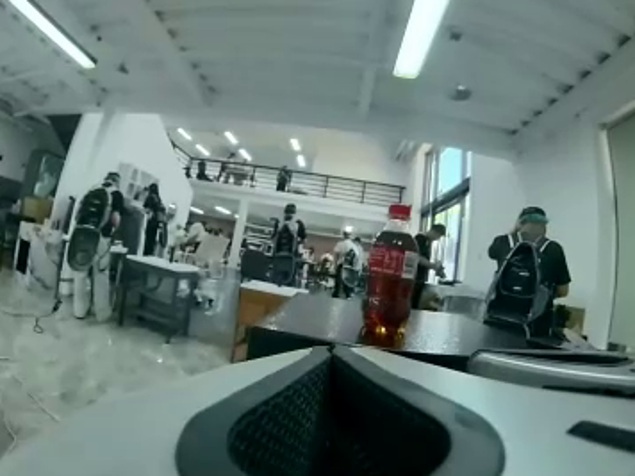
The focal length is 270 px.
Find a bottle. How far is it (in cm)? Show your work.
Pixel: (389, 280)
Endpoints: (370, 273), (415, 277)
Apparent size = √((415 - 370)² + (277 - 273)²) = 45 px
True size ≈ 5.3 cm
Depth = focal length × true size / apparent size = 270 × 5.3 / 45 = 31.8 cm
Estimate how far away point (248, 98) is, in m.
2.96
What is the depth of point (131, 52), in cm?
228.3
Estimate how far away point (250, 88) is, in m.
2.82
